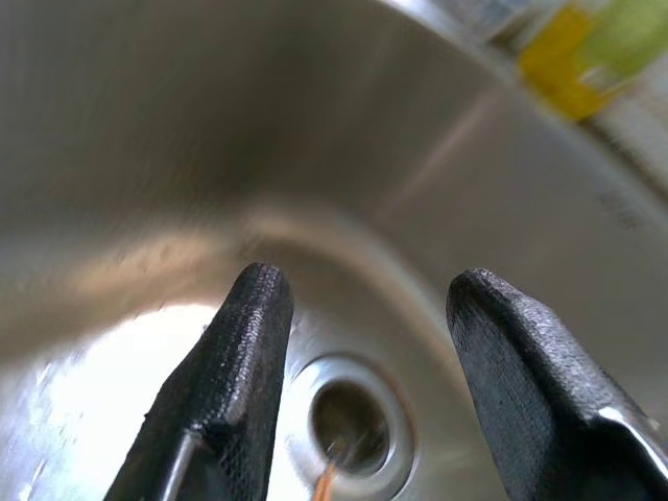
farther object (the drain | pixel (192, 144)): The drain.
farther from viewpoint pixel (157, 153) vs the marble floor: Can't see any marble floor.
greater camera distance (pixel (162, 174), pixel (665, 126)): Pixel (665, 126).
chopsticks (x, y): Chopsticks not found.
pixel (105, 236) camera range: 253 mm.
